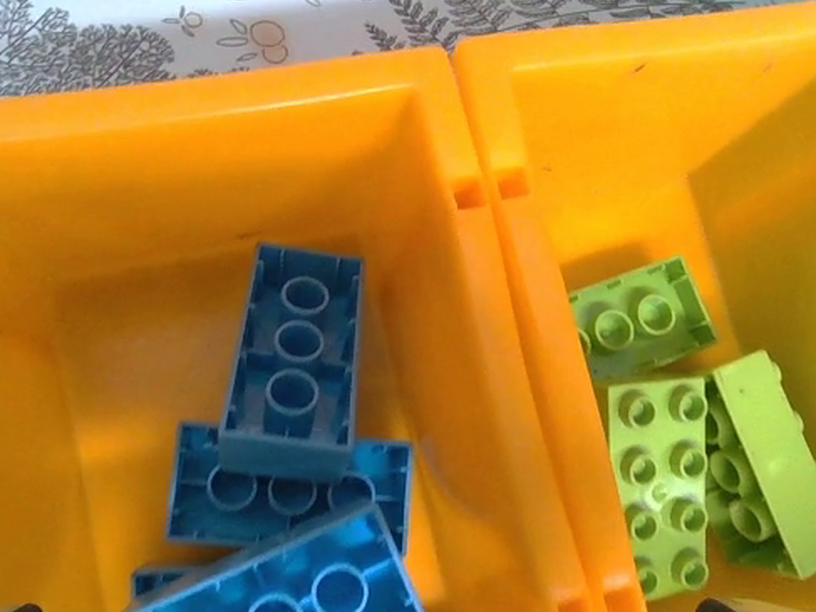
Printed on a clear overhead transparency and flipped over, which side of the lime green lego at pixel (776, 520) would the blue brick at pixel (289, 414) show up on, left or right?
right
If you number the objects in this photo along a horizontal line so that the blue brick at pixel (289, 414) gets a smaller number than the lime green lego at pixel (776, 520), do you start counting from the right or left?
left
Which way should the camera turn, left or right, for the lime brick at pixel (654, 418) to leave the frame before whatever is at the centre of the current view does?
left
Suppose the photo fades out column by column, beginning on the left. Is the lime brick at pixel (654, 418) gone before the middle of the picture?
no
